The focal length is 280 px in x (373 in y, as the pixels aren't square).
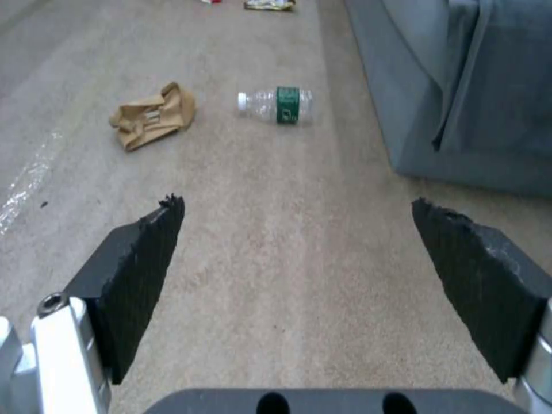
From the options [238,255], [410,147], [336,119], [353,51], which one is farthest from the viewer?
[353,51]

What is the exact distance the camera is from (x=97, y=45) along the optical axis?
0.803 metres

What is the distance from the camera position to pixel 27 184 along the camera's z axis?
0.497 metres

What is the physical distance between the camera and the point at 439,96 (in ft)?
1.575

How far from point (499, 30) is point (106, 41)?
93.9 centimetres

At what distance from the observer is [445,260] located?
105mm

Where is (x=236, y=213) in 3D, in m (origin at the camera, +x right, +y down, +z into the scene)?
(-0.074, 0.007, 0.509)

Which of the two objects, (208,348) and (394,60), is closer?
(208,348)

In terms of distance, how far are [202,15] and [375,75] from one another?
63.0 cm

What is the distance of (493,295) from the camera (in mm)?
83

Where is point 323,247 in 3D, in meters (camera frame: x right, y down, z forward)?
(0.080, 0.052, 0.485)

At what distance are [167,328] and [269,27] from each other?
2.844 ft

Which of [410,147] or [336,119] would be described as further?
[336,119]

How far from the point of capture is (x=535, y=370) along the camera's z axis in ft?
0.242

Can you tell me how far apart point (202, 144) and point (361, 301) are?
1.317 ft

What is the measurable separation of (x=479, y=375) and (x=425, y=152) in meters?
0.313

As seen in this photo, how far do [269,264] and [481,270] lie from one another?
38.1 cm

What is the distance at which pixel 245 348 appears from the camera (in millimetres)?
380

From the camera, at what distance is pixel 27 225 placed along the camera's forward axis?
17.78 inches

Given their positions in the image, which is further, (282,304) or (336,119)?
(336,119)

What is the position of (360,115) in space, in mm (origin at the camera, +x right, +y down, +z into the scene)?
(217, -181, 730)

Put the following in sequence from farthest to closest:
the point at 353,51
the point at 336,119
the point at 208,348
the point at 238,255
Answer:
the point at 353,51
the point at 336,119
the point at 238,255
the point at 208,348

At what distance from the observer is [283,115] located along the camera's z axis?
0.655 meters
